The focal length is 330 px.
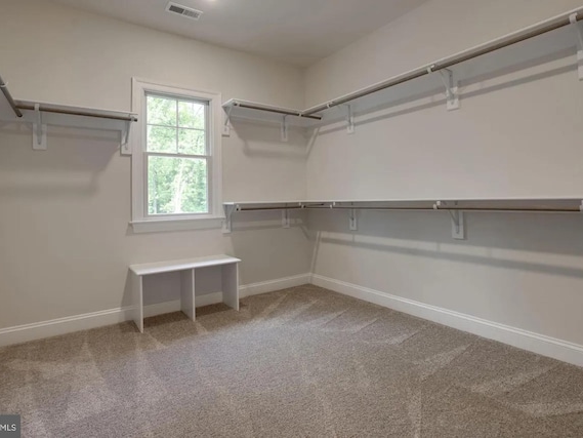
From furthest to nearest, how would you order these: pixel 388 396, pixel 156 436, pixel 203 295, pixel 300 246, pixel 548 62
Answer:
1. pixel 300 246
2. pixel 203 295
3. pixel 548 62
4. pixel 388 396
5. pixel 156 436

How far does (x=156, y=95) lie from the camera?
10.8ft

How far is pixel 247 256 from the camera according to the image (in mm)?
3879

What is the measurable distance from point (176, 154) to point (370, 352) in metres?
2.59

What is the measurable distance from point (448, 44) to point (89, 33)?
3133 millimetres

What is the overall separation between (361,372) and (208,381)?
98 centimetres

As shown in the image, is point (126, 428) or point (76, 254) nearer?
point (126, 428)

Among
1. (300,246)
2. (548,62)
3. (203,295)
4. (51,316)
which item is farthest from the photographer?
(300,246)

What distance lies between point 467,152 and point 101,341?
11.0ft

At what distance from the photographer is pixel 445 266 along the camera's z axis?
297cm

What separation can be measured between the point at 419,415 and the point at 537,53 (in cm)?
246

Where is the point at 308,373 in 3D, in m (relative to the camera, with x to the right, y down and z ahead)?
(0.11, 1.00, 2.14)

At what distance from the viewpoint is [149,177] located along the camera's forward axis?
128 inches

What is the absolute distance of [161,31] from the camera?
325cm

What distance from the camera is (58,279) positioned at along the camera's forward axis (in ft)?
9.12

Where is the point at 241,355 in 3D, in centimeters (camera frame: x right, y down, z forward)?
(-37, 100, 241)

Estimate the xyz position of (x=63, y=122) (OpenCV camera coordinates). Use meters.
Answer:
(-1.96, -0.82, 2.74)

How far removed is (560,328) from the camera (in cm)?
233

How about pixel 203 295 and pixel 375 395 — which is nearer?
pixel 375 395

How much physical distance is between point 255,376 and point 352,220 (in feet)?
7.07

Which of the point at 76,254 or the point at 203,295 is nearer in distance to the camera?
the point at 76,254

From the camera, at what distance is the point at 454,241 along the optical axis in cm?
289

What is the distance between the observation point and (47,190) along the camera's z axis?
2712mm
